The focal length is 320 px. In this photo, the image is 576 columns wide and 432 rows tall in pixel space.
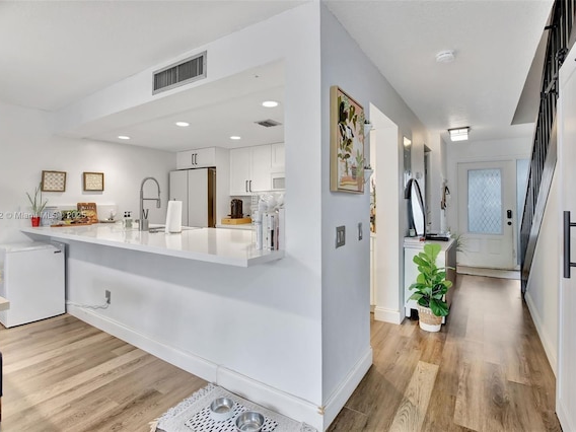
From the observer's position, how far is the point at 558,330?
179cm

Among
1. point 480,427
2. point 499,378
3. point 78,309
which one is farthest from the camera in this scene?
point 78,309

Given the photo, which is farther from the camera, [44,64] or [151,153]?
[151,153]

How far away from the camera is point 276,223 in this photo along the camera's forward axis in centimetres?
180

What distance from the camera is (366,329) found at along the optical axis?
2.40 meters

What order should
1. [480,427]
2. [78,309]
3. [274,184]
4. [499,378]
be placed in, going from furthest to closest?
[274,184], [78,309], [499,378], [480,427]

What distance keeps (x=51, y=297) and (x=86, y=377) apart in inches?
64.2

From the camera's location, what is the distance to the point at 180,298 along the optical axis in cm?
239

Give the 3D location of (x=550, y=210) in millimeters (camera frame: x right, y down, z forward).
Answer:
(2320, -49, 2932)

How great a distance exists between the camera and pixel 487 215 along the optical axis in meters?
6.00

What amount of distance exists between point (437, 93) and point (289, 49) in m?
1.94

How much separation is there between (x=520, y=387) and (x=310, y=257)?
170 cm

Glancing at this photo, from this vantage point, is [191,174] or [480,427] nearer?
[480,427]

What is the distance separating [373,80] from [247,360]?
2165 millimetres

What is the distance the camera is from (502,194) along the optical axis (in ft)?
19.2

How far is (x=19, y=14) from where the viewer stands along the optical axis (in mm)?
1819

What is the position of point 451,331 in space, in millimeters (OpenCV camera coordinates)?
(1538, 1083, 3092)

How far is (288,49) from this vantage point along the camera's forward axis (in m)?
1.78

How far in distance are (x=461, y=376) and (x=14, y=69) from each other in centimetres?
407

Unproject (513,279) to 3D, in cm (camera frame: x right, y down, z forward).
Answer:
(350, 98, 512)

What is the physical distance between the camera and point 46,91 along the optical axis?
119 inches

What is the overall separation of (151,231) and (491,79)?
3209 mm
